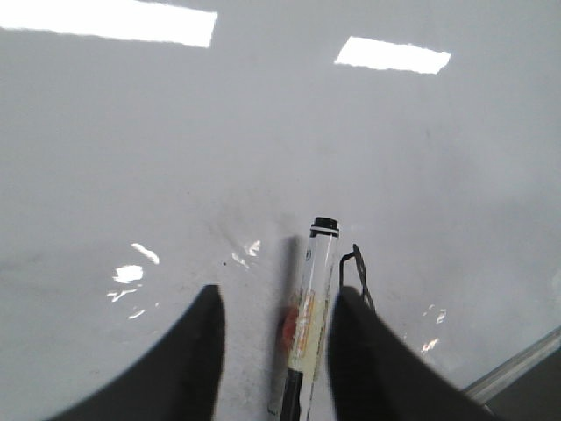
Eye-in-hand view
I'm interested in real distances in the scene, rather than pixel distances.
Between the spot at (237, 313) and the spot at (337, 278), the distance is 7.7 centimetres.
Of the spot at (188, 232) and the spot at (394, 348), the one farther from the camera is the spot at (188, 232).
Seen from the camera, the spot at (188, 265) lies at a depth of 21.7 centimetres.
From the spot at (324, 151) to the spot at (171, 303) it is 13.3 centimetres.
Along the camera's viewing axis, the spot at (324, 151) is 27.8 centimetres out.
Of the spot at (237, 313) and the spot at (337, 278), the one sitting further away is the spot at (337, 278).
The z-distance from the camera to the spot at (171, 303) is 21.1 centimetres.
